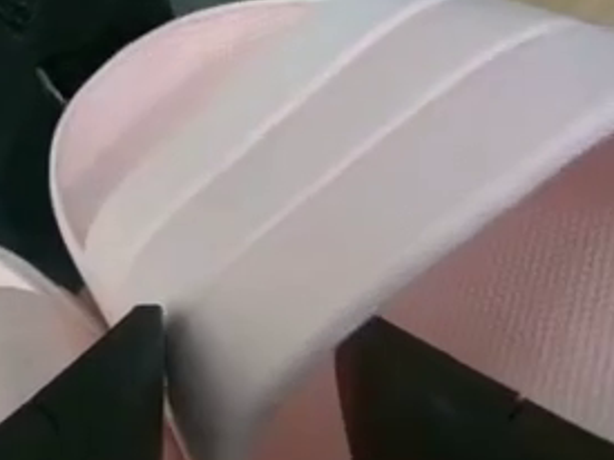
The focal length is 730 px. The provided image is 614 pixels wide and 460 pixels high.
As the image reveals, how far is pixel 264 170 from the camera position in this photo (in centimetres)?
11.1

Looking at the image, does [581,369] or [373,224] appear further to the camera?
[581,369]

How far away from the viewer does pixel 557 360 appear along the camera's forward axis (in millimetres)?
138

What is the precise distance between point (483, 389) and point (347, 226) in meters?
0.03

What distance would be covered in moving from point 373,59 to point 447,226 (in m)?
0.04

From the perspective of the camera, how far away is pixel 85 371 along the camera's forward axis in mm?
80

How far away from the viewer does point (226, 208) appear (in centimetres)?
11.1

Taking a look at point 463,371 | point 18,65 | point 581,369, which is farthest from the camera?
point 18,65

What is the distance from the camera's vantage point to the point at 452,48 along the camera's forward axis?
0.11 meters

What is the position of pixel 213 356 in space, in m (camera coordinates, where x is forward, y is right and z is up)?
(0.097, -0.013, -0.017)

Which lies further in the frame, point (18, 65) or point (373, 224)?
point (18, 65)

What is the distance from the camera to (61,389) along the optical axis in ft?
0.25

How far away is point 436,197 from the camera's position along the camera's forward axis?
9.4cm

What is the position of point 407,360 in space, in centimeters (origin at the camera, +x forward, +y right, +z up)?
(8.7, 1.1, -1.5)

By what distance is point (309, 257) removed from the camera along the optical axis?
3.84 inches

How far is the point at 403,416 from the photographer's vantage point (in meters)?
0.08

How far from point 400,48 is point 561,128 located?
1.20 inches

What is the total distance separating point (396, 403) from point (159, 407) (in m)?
0.03

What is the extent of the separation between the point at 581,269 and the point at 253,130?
64mm

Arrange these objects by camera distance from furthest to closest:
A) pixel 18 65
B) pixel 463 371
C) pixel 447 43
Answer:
pixel 18 65 > pixel 447 43 > pixel 463 371

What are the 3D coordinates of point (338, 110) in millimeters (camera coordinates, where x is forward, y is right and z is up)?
(111, 4, 18)
